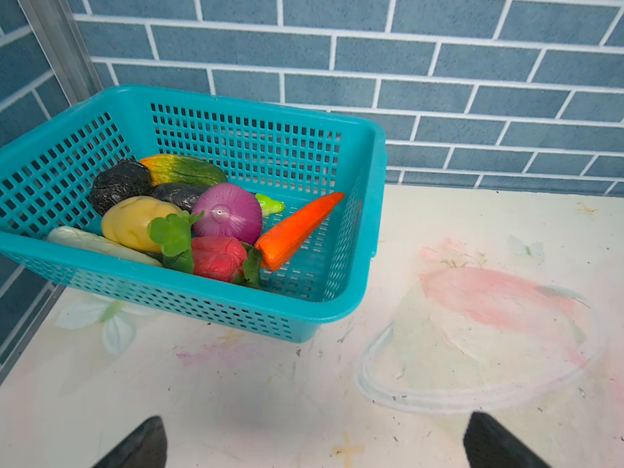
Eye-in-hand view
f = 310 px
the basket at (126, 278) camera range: 8.0 inches.
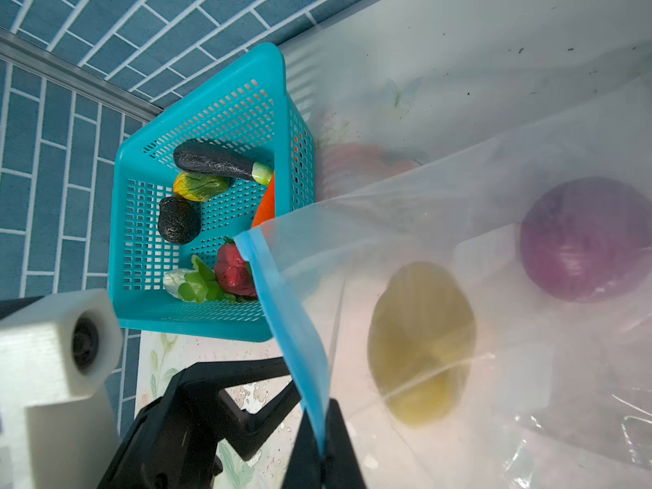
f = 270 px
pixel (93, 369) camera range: 3.0 inches.
